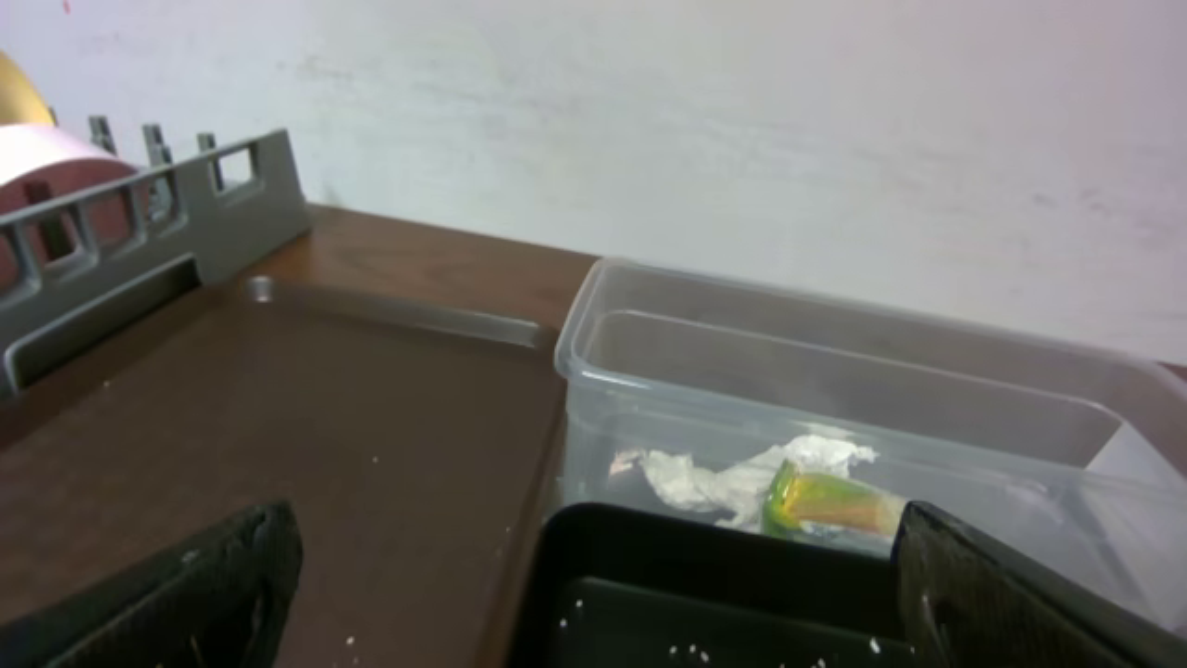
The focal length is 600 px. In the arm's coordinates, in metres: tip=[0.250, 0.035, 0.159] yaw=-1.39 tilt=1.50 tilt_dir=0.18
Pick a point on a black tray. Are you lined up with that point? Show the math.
Black tray: pixel (612, 555)
Spot straight below the gripper: below the image
Error right in the image ~ 0.021 m
Error up in the image ~ 0.129 m
Image right, in the arm's axes = (cos(yaw), sin(yaw)) = (cos(-1.39), sin(-1.39)) = (0.180, -0.984)
Image up, in the arm's axes = (-sin(yaw), cos(yaw)) = (0.984, 0.180)
Move = error right * image right + error up * image up = 0.021 * (0.180, -0.984) + 0.129 * (0.984, 0.180) = (0.131, 0.003) m
Goal = tip + move = (0.250, 0.035) + (0.131, 0.003) = (0.381, 0.038) m
Distance to move = sqrt(0.131**2 + 0.003**2) = 0.131 m
Lined up (within 0.02 m)? 0.131 >= 0.02, so no
